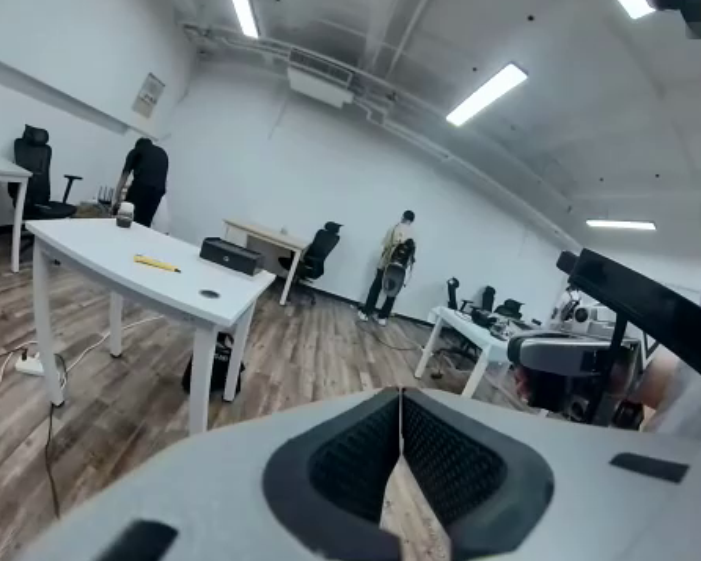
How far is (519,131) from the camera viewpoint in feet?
8.827

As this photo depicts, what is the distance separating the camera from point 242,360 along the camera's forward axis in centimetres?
155.9

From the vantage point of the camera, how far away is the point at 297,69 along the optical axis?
7.825 feet

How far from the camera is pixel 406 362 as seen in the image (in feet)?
7.835

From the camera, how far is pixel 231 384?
1144 millimetres

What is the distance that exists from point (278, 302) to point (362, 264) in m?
1.433

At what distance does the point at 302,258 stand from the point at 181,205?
2063 mm

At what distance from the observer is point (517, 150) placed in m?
3.111

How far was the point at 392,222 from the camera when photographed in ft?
11.798

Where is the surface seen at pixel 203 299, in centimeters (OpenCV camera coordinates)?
(-40.1, 5.2, 61.4)

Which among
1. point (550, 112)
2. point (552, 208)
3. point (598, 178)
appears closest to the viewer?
point (550, 112)

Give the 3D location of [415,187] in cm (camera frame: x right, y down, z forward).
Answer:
(100.9, -149.3, 351.4)

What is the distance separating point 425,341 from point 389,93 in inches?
129.03

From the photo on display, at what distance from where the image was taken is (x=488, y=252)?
3838 mm

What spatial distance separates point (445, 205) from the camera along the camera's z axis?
3609mm

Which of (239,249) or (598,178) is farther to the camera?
(598,178)

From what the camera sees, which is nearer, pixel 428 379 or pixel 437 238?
pixel 428 379

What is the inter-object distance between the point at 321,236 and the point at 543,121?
3649 mm

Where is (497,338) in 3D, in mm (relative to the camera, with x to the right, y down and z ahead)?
(1019, 424, 1439)

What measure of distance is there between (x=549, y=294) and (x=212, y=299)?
6011 mm

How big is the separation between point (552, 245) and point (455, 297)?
9.532 feet

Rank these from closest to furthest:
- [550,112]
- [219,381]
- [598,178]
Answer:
[219,381] → [550,112] → [598,178]

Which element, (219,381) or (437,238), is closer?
(219,381)
